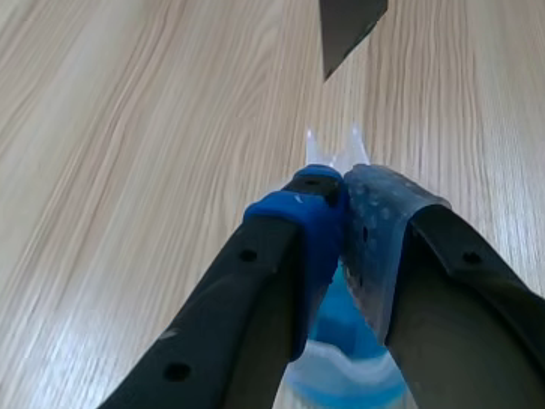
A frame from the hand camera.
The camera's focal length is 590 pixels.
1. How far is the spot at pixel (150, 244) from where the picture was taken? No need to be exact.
The spot at pixel (150, 244) is at a depth of 0.36 m.
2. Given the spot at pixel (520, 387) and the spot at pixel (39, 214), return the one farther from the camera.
Given the spot at pixel (520, 387) and the spot at pixel (39, 214), the farther one from the lens is the spot at pixel (39, 214).
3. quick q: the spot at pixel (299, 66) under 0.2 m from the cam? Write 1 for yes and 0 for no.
0
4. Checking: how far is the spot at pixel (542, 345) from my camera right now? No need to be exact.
The distance from the camera to the spot at pixel (542, 345) is 0.06 m.
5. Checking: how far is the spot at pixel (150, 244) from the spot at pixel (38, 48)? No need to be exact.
distance from the spot at pixel (150, 244) to the spot at pixel (38, 48) is roughly 0.25 m
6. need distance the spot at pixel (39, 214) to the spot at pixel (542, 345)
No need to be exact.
The segment joining the spot at pixel (39, 214) and the spot at pixel (542, 345) has a length of 0.37 m.
